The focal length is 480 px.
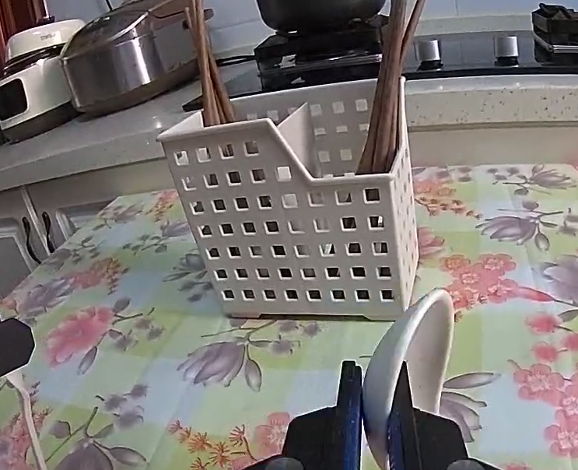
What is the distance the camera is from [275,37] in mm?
762

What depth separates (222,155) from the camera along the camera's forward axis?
0.29 meters

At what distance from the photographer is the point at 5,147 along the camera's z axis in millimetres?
1082

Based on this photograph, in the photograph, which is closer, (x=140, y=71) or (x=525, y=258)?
(x=525, y=258)

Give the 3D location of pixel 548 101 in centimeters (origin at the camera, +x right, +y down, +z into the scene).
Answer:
(26.6, -14.5, 43.7)

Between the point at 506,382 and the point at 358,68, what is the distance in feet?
1.79

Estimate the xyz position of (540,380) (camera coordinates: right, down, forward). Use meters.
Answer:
(0.141, 0.083, 0.237)

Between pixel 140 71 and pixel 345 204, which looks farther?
pixel 140 71

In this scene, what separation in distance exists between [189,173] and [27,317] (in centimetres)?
28.7

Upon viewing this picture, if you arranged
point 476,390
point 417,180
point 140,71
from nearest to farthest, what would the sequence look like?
point 476,390 < point 417,180 < point 140,71

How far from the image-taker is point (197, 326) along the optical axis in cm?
36.9

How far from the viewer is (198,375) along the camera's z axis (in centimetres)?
31.7

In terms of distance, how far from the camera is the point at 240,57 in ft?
3.55

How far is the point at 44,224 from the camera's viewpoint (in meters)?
0.83

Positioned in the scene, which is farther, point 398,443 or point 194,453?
point 194,453

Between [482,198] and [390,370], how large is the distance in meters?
0.38

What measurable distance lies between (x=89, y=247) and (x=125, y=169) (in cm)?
15.8

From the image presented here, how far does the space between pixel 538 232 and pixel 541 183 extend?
0.345ft

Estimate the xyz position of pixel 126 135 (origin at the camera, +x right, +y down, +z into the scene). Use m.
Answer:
(-0.234, -0.141, 0.648)

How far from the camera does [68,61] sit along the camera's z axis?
85.8 centimetres

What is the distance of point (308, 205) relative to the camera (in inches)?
11.39

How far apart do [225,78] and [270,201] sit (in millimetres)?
688

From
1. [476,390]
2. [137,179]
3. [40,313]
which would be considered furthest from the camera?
[137,179]
